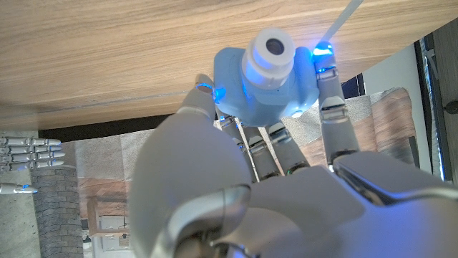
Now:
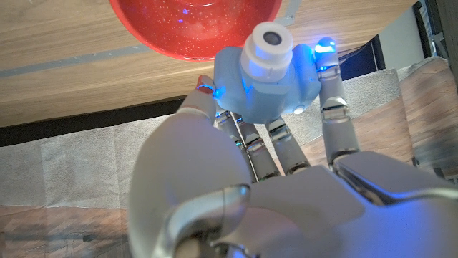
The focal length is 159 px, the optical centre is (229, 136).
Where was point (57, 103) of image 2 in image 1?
[138, 111]
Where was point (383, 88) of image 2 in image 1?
[359, 109]
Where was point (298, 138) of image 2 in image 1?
[297, 140]
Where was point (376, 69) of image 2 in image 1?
[358, 94]
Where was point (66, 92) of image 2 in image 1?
[150, 106]
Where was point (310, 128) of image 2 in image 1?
[308, 134]
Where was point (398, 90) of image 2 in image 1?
[370, 111]
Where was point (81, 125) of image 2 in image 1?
[145, 125]
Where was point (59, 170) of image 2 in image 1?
[132, 156]
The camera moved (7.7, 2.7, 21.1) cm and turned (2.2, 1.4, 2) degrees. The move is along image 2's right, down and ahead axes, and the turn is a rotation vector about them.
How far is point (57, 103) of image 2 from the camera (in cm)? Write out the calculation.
Match in image 1: (138, 111)
Lens distortion: small
Corrected for the turn = (138, 111) rotated by (-2.2, -1.4, -2) degrees = (133, 120)
Disparity in x = 133 - 57 = 76 px
Pixels from centre = 133 - 229 = -96 px
Depth = (focal length * move right - pixels from centre * move ahead) / disparity = (159 * 7.7 - (-96) * 21.1) / 76 = (1224.3 - (-2025.6)) / 76 = 3249.9 / 76 = 42.8 cm
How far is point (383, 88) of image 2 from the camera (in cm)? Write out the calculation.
Match in image 1: (359, 109)
Lens distortion: small
Corrected for the turn = (359, 109) rotated by (-2.2, -1.4, -2) degrees = (351, 111)
Disparity in x = 351 - 383 = -32 px
Pixels from centre = 351 - 229 = 122 px
Depth = (focal length * move right - pixels from centre * move ahead) / disparity = (159 * 7.7 - 122 * 21.1) / (-32) = (1224.3 - 2574.2) / (-32) = -1349.9 / (-32) = 42.2 cm
